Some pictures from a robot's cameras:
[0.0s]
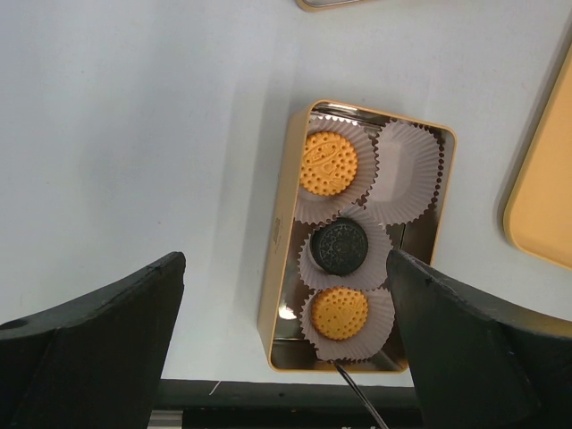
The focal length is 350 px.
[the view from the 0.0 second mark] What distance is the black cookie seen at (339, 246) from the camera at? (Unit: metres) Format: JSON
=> {"estimate_m": 0.274}
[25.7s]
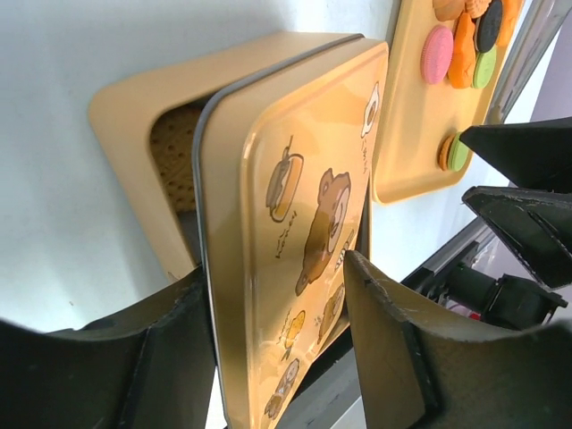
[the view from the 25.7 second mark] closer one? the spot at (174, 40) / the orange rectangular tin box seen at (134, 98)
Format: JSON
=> {"estimate": "orange rectangular tin box seen at (134, 98)"}
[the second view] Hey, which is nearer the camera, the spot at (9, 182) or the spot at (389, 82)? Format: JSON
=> {"estimate": "spot at (9, 182)"}
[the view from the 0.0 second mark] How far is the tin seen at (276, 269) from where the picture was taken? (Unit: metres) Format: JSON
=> {"estimate_m": 0.255}
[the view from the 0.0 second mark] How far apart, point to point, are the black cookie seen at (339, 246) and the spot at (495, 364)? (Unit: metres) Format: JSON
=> {"estimate_m": 0.202}
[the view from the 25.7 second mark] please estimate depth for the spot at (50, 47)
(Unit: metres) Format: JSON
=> {"estimate_m": 0.118}
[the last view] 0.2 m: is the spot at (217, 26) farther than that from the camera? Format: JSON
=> {"estimate": false}
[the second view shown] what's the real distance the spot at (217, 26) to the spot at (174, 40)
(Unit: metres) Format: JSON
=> {"estimate_m": 0.022}
